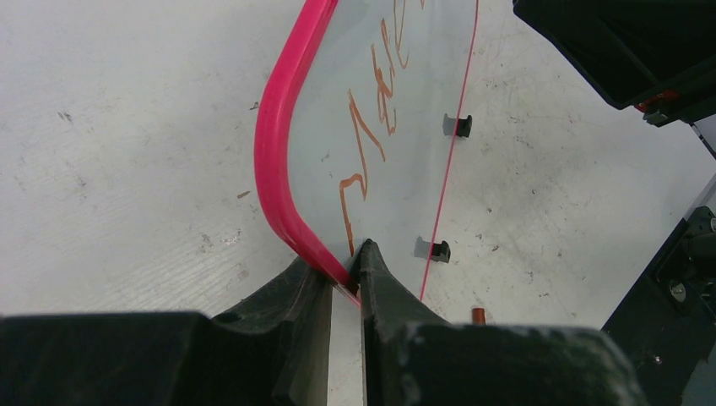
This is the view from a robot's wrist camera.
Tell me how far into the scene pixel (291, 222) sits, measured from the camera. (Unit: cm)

8.5

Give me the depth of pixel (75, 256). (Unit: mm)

275

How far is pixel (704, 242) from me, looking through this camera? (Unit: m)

0.497

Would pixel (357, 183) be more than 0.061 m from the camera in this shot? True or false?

true

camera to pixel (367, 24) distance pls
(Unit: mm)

118

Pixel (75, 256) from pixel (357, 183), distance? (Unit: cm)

26.4

